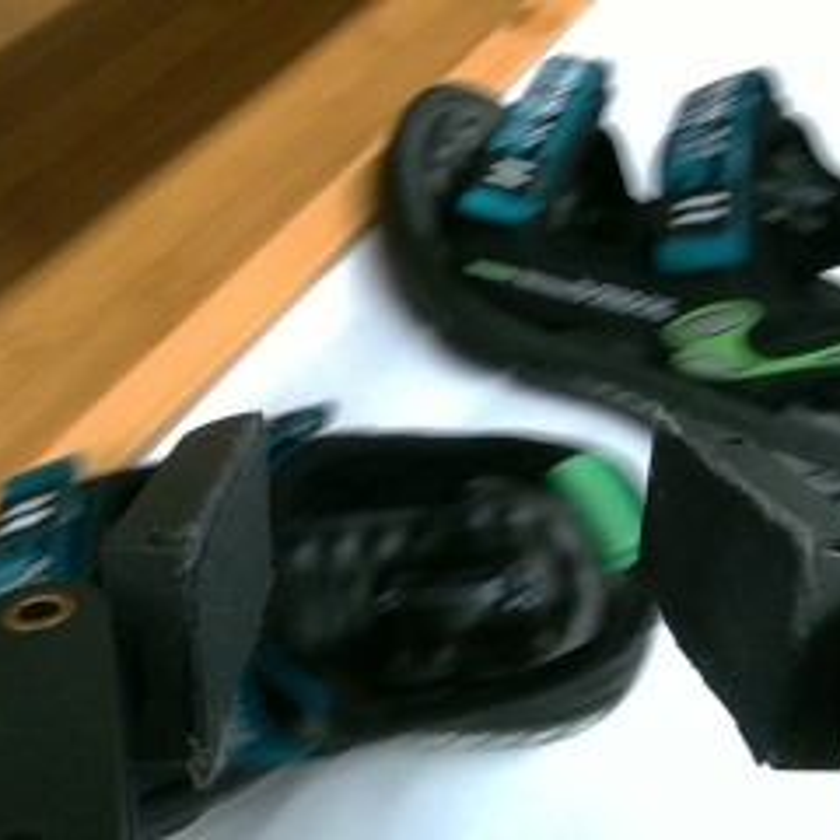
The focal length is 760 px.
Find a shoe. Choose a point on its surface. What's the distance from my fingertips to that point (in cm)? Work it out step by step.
Where the fingertips would meet: at (461, 463), depth ≈ 11.2 cm
Shoe: at (656, 306), depth ≈ 20.2 cm
Ahead = object depth − fingertip depth = 20.2 − 11.2 = 9.0 cm
Right of the fingertips ≈ 6.1 cm
Down from the fingertips ≈ -3.7 cm
Distance = √(ahead² + right² + down²) = √(9.0² + 6.1² + (-3.7)²) = 11.5 cm
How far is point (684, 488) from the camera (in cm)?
9.3
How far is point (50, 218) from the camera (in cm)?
26.0
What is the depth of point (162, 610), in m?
0.07
